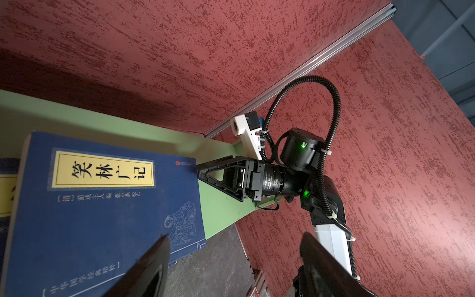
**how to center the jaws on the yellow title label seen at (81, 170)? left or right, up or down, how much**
The offset is 5.5 in left and 0.1 in up.

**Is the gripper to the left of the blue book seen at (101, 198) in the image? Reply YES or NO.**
NO

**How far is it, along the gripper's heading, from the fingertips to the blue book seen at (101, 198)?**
The blue book seen at (101, 198) is 2.3 in ahead.

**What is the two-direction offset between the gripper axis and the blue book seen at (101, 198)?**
In the tool frame, pointing the fingers straight at the blue book seen at (101, 198) calls for a shift of 5.0 in left and 0.9 in down.

